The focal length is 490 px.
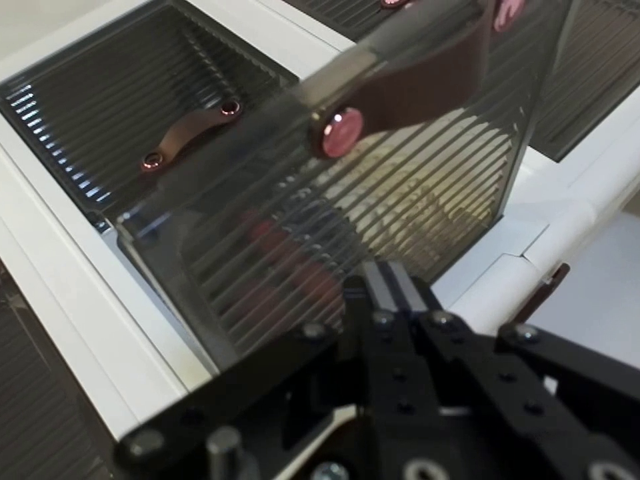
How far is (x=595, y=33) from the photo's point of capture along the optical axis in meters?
0.450

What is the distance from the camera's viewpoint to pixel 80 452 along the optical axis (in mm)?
269

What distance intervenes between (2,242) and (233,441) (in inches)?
12.73

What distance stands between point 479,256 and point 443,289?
34mm

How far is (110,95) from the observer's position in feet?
1.405

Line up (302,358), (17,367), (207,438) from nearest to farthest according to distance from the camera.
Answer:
(207,438)
(302,358)
(17,367)

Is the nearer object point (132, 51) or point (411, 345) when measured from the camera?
point (411, 345)

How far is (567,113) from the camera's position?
15.61 inches

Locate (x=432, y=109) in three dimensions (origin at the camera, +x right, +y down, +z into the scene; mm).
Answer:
(39, -46, 174)

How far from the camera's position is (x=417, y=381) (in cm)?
9.7

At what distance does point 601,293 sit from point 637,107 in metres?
0.401

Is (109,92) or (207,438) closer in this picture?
(207,438)

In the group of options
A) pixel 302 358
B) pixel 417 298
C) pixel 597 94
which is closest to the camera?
pixel 302 358

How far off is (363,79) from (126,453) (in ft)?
0.380

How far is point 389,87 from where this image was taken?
0.503ft

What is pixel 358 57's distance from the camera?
148 mm

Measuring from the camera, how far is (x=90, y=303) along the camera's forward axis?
0.303 metres

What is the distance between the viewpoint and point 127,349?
0.287 meters

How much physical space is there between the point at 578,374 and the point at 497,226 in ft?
0.763

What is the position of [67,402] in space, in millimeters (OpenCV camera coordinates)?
(-150, 97, 282)

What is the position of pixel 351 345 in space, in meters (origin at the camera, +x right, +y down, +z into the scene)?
(0.008, 0.027, 0.125)

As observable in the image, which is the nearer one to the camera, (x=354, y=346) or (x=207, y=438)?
(x=207, y=438)

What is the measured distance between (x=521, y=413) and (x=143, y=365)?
0.241m
